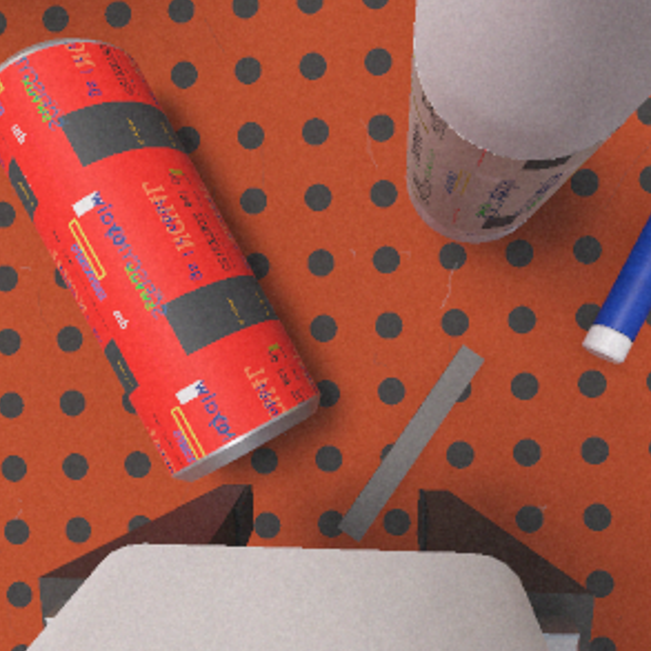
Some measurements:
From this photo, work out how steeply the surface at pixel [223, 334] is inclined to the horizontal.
32°
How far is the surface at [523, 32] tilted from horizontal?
70°
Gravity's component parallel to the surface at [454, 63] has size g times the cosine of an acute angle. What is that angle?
20°
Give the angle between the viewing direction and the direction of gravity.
7°
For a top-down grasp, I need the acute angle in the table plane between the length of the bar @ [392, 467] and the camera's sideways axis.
56°
